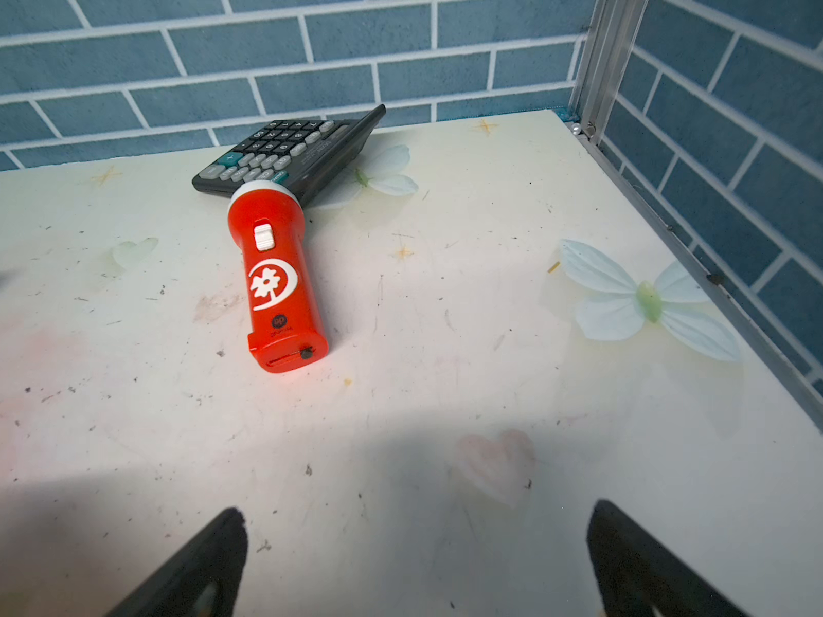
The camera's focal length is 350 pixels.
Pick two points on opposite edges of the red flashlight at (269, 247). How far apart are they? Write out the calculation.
True span: about 12.1 cm
Edge pixels: (257, 180), (293, 369)
Apparent span = sqrt((293 - 257)^2 + (369 - 180)^2) = 192 px
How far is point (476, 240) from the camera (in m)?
0.26
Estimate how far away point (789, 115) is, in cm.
22.2
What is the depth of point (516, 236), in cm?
26.0
